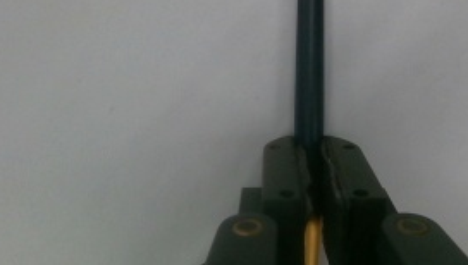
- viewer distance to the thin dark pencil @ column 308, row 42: 11 cm.
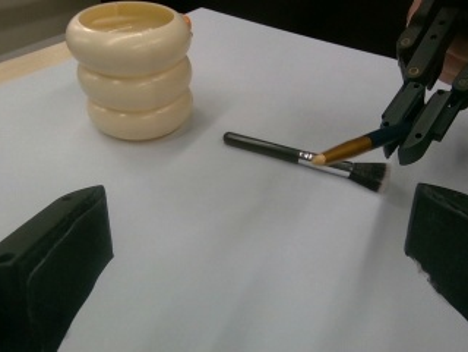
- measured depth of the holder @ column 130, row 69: 25 cm.
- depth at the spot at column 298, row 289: 20 cm.
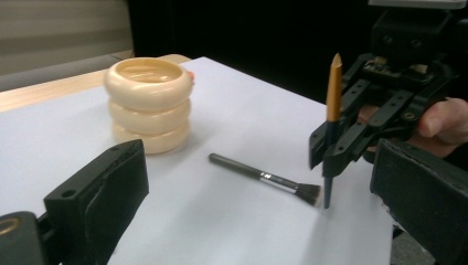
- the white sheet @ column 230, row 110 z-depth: 44 cm.
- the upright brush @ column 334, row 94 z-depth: 13 cm.
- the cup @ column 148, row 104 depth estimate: 27 cm.
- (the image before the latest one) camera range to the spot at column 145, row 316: 19 cm.
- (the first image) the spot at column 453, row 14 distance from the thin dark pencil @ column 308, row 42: 5 cm.
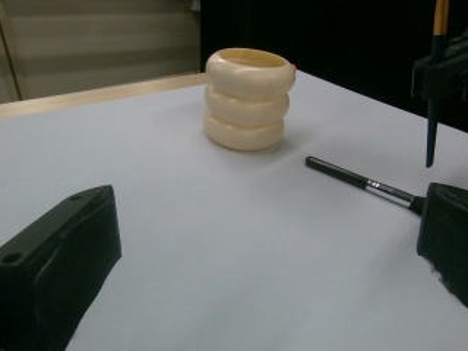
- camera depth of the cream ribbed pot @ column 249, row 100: 34 cm.
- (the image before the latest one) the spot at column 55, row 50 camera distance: 133 cm.
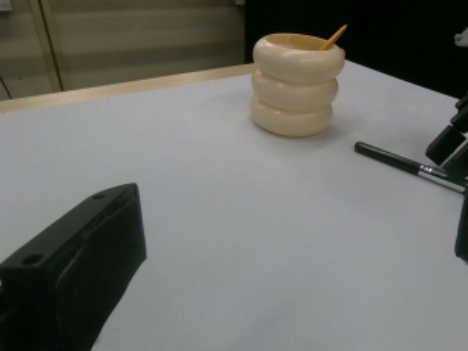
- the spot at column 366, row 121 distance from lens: 43 cm.
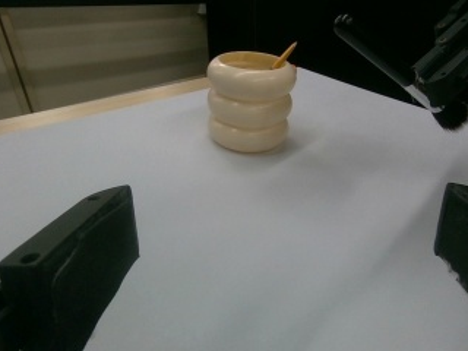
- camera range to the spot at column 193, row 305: 22 cm.
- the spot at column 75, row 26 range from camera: 141 cm.
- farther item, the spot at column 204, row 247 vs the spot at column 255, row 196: The spot at column 255, row 196.
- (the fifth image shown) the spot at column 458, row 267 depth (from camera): 23 cm.
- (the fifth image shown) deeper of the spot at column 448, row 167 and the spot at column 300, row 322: The spot at column 448, row 167.
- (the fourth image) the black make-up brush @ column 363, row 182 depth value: 34 cm.
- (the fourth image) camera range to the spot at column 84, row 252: 7 cm.
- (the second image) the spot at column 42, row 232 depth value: 6 cm.
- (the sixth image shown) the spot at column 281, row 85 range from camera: 34 cm.
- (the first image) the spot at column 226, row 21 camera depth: 11 cm.
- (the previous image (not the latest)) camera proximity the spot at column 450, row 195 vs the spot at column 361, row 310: The spot at column 361, row 310.
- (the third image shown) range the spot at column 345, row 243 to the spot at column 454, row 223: 22 cm.
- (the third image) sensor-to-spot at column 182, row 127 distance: 32 cm.
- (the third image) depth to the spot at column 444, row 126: 17 cm.
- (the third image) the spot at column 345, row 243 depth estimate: 25 cm.
